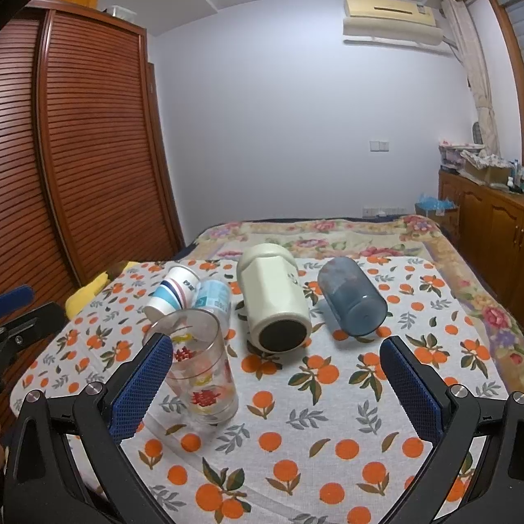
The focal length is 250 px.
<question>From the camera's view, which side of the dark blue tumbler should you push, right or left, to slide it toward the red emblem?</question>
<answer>right</answer>
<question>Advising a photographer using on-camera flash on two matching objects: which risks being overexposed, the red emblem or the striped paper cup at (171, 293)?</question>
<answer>the red emblem</answer>
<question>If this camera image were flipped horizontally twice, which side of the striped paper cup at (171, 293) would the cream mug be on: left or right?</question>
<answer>right</answer>
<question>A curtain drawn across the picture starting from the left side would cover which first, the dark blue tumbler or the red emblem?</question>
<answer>the red emblem</answer>
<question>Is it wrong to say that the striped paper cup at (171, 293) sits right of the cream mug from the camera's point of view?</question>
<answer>yes</answer>
